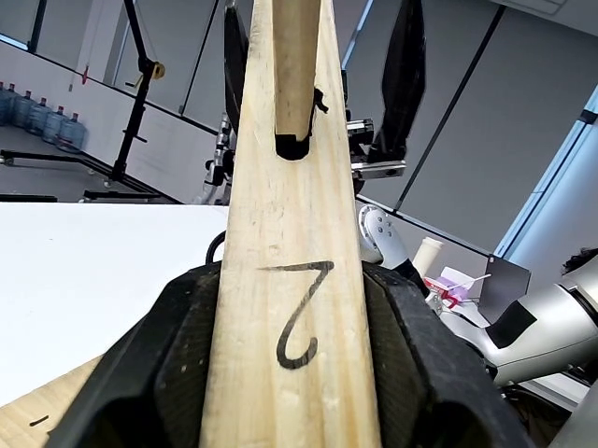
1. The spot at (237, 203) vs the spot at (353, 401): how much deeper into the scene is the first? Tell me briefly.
1.0 in.
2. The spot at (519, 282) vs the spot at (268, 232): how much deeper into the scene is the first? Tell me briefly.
32.0 in.
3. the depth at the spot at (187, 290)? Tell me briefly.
Its depth is about 2.8 in.
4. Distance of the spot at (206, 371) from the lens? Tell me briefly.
It's roughly 2.7 in from the lens.
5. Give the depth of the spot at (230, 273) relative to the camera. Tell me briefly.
Roughly 3.1 in from the viewpoint.
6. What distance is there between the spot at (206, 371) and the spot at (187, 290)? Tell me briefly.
Estimated: 0.8 in.
